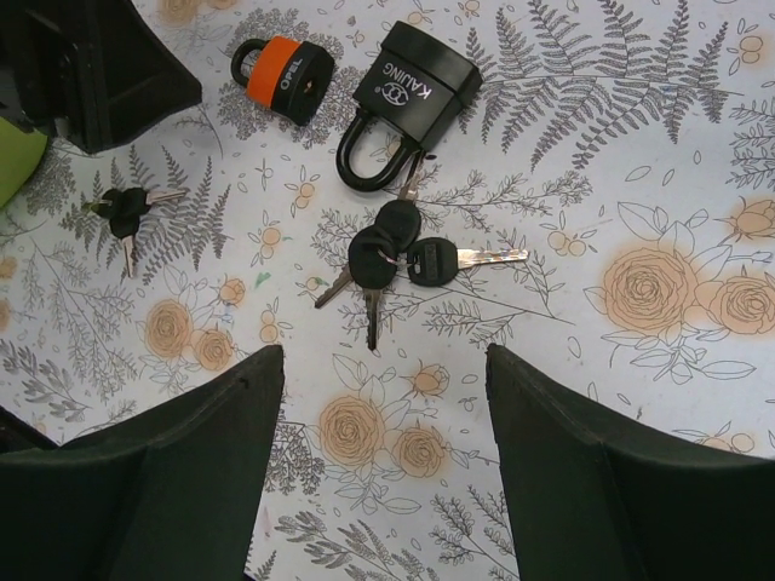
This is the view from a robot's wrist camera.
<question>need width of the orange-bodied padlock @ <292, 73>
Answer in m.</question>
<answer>around 0.041 m</answer>
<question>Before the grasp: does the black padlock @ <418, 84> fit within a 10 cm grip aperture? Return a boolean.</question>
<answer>true</answer>
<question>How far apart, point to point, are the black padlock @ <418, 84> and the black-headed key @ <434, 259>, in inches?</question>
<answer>around 3.6 in</answer>
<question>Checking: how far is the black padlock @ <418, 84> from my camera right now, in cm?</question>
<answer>around 24.7 cm</answer>
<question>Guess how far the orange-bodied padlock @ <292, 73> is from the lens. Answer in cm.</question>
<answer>around 27.5 cm</answer>
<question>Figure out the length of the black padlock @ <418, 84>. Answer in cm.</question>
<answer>around 8.6 cm</answer>
